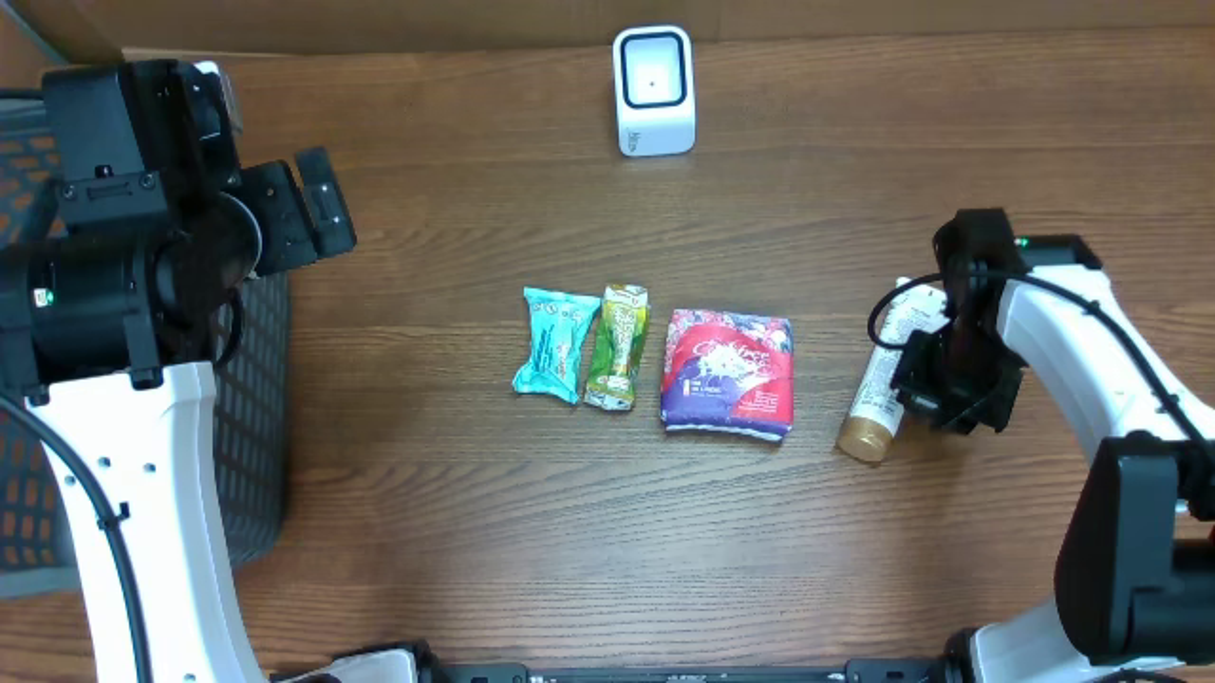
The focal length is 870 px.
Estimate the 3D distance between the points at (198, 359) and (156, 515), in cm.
7.1
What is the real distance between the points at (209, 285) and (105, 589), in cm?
13.8
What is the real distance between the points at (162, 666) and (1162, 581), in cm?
47.5
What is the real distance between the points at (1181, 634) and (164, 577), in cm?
49.0
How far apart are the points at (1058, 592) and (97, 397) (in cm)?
50.9
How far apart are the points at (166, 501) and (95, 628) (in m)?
0.062
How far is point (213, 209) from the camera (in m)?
0.472
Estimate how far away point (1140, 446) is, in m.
0.442
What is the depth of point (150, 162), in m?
0.410
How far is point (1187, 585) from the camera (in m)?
0.446
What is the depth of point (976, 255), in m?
0.633
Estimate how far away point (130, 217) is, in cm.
40.9
